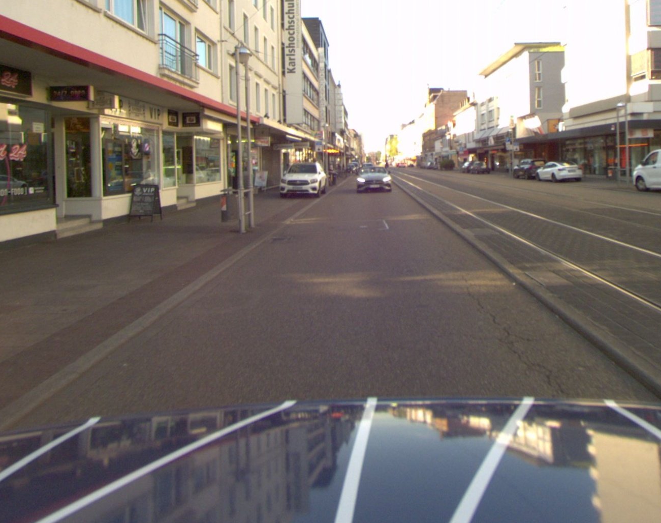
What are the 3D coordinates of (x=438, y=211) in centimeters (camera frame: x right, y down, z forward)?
(340, -155, 1407)

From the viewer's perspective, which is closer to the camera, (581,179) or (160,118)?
(160,118)

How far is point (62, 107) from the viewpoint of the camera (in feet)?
30.8

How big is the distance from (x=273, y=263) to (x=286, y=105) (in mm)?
28515

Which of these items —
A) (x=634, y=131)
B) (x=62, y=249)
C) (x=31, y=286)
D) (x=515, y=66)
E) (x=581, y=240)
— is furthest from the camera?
(x=515, y=66)

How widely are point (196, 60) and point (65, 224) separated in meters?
8.98

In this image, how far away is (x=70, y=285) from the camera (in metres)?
7.21

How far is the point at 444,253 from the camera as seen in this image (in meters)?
8.37

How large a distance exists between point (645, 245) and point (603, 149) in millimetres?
29270

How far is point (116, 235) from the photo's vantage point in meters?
11.6

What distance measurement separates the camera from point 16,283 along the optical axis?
7426mm

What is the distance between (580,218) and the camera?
37.7 ft

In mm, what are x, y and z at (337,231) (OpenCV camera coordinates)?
(228, -766, 11415)

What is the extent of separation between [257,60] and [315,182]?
33.3 feet

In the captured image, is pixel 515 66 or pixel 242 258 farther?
pixel 515 66

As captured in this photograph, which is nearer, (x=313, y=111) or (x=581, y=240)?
(x=581, y=240)

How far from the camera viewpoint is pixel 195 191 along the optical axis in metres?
17.6

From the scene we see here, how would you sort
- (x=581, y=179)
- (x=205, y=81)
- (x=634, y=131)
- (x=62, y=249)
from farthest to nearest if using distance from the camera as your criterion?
(x=581, y=179) → (x=634, y=131) → (x=205, y=81) → (x=62, y=249)

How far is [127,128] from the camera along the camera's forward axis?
12552 mm

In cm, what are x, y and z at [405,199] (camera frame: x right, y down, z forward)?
(335, -277, 2001)

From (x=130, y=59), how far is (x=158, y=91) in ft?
9.25

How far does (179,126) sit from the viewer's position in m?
15.3

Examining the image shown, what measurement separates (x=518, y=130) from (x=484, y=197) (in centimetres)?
3577
